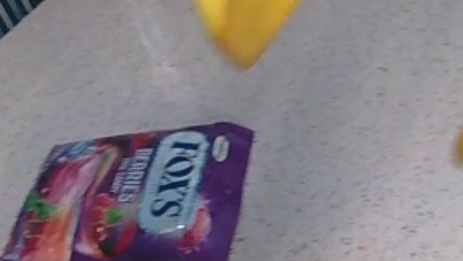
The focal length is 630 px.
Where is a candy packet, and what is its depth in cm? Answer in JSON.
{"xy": [155, 195], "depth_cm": 40.3}
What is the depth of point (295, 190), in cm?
41.6
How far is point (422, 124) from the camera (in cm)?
43.0
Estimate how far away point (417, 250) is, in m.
0.356
